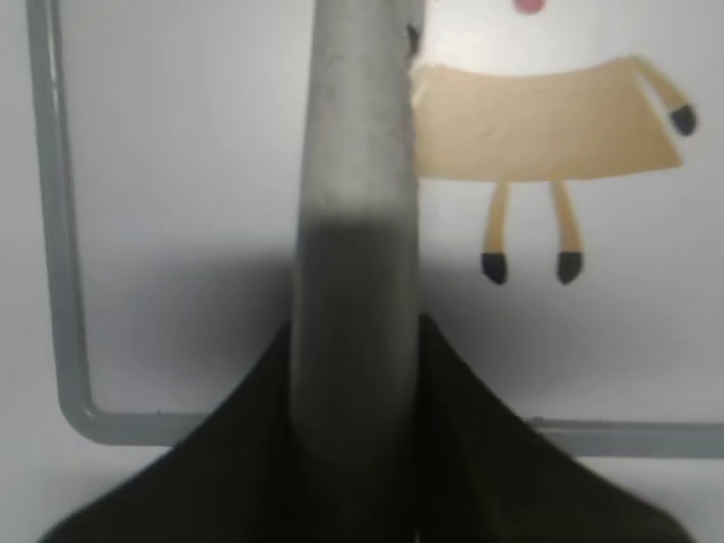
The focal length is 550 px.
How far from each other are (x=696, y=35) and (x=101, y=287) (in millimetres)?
144

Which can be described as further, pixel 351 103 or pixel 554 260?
pixel 554 260

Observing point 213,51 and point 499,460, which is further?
point 213,51

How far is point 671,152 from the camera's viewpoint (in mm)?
117

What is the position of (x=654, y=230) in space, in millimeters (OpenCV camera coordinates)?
(62, -4, 119)

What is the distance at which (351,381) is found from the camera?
0.09m

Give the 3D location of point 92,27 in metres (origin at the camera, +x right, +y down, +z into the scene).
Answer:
(-0.064, -0.052, 0.131)

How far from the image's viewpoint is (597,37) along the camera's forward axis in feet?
0.38

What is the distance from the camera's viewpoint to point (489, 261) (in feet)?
0.41

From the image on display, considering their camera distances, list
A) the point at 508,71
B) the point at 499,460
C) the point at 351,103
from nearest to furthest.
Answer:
the point at 499,460 → the point at 351,103 → the point at 508,71

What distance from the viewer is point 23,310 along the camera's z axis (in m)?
0.14

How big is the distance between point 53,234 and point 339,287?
0.09m

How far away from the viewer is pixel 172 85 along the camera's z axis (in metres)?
0.13

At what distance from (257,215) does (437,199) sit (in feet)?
0.14

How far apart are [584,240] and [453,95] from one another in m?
0.04

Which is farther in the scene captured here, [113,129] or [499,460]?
[113,129]

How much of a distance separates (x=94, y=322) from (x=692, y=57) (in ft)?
0.48

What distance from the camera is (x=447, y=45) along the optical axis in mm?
121

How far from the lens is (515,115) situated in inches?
4.74

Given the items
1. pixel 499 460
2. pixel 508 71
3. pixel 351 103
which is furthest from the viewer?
pixel 508 71

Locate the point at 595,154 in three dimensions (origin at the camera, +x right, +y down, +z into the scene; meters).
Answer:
(0.049, -0.020, 0.119)

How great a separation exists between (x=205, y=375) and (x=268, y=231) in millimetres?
39

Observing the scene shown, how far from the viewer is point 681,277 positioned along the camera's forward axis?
11.9cm
